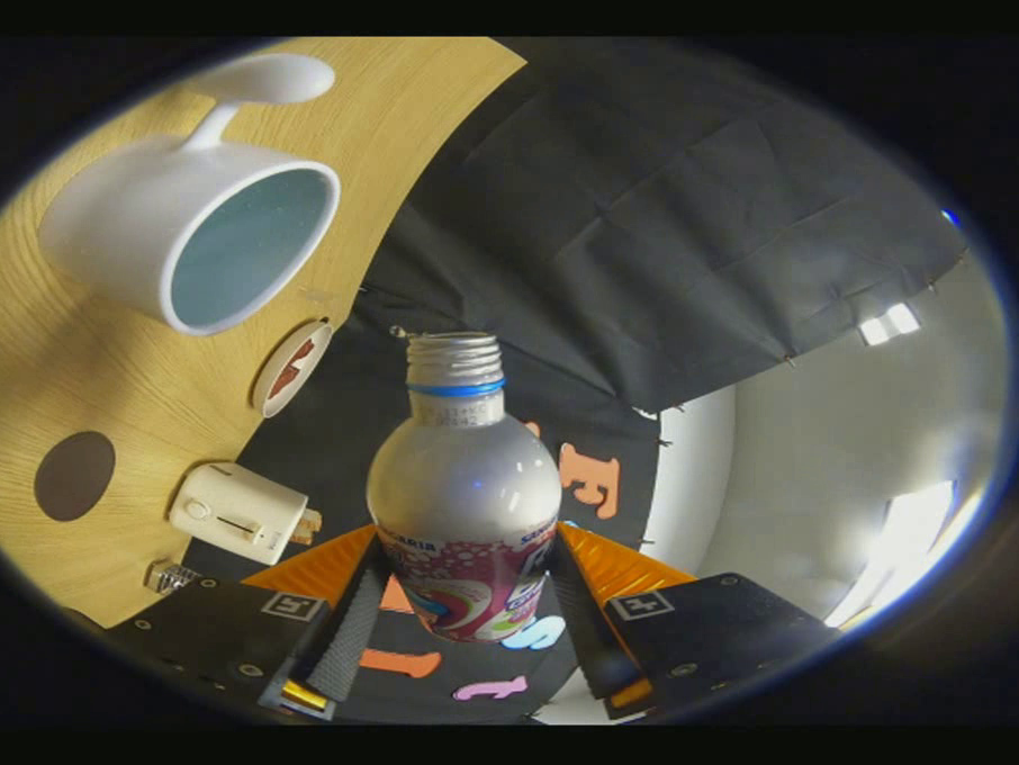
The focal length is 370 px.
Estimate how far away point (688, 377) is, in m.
0.98
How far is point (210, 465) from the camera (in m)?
0.39
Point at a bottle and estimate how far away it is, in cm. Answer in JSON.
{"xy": [462, 492], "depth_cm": 9.8}
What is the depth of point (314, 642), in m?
0.06
